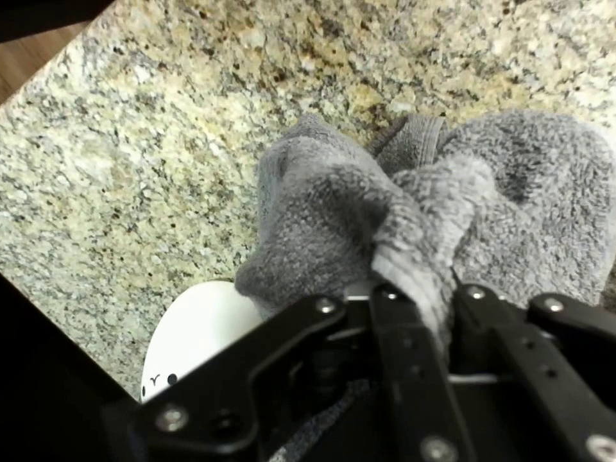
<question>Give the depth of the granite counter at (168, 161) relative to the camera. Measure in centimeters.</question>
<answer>about 43.6 centimeters</answer>
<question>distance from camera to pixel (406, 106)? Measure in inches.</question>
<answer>about 14.5 inches</answer>
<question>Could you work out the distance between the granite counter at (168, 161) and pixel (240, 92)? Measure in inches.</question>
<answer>about 4.0 inches</answer>
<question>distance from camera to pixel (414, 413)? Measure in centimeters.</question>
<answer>about 7.6 centimeters</answer>
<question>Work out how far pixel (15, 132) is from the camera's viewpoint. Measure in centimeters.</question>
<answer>about 45.5 centimeters</answer>
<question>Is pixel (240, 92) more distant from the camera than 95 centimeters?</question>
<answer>no</answer>
